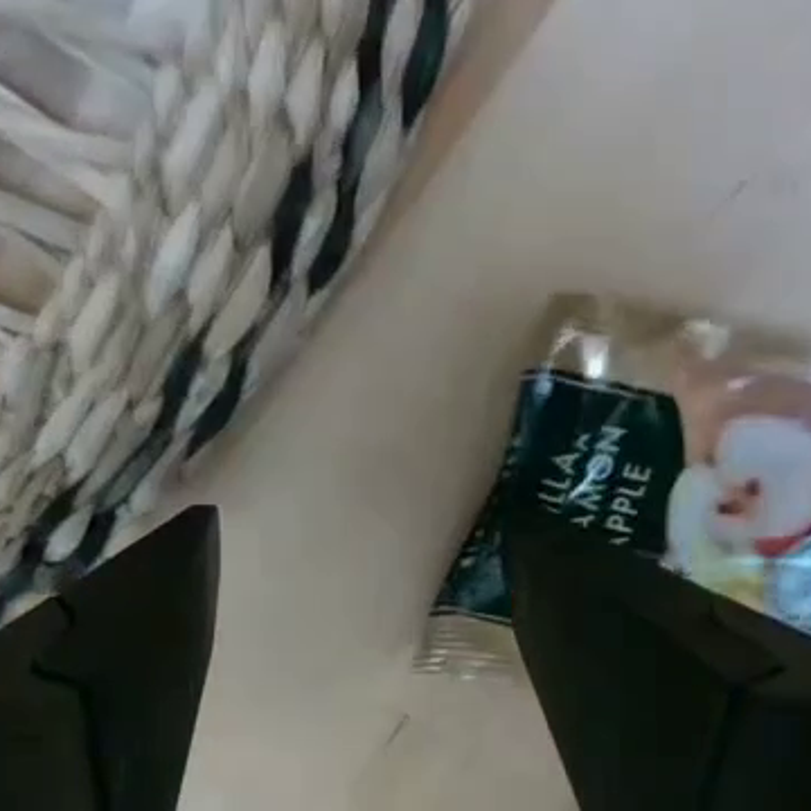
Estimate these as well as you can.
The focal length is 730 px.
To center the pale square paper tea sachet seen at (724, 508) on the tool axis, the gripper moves 5.4 centimeters right and 0.4 centimeters up.
